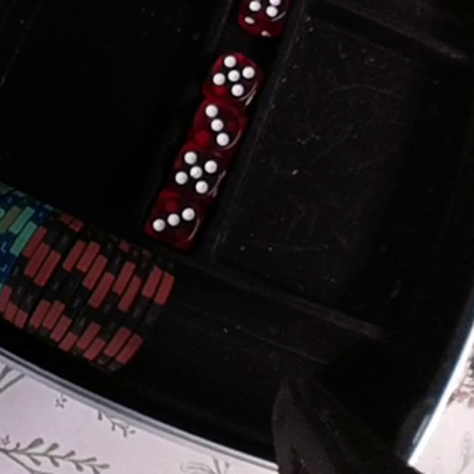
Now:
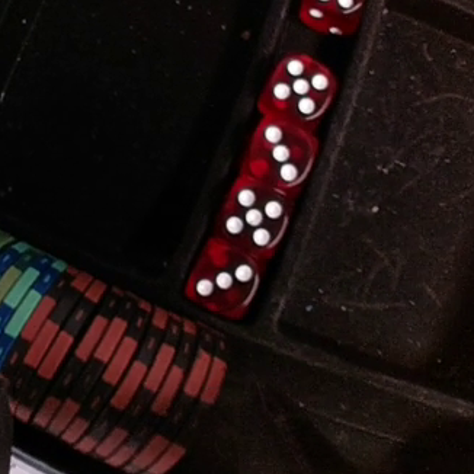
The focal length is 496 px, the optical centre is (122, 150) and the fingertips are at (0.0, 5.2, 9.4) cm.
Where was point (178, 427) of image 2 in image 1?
[137, 321]
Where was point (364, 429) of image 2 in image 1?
[291, 350]
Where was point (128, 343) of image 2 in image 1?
[101, 259]
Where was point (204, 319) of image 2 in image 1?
[158, 249]
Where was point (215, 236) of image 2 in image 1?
[167, 187]
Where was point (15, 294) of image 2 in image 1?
[17, 224]
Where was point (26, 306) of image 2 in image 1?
[26, 232]
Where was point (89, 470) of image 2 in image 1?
[71, 367]
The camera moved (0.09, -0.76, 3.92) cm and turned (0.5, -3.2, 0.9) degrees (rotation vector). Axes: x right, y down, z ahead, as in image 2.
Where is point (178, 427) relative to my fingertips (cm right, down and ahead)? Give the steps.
Match in image 1: (137, 321)
Lens distortion: too large to triangulate
Estimated depth ≈ 8.8 cm
Right of the camera ≈ 1.1 cm
Down from the camera ≈ 5.5 cm
Offset = (right, down, depth) - fingertips = (1.1, 5.5, 8.8) - (0.0, 5.2, 9.4) = (1.1, 0.3, -0.6) cm
Is that point where the fingertips would close? yes
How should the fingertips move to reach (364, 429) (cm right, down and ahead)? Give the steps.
Match in image 1: (291, 350)
Lens distortion: too large to triangulate
Estimated depth ≈ 10.9 cm
Right of the camera ≈ 6.5 cm
Down from the camera ≈ 7.6 cm
Offset = (right, down, depth) - fingertips = (6.5, 7.6, 10.9) - (0.0, 5.2, 9.4) = (6.5, 2.4, 1.5) cm
Is that point where the fingertips would close? no
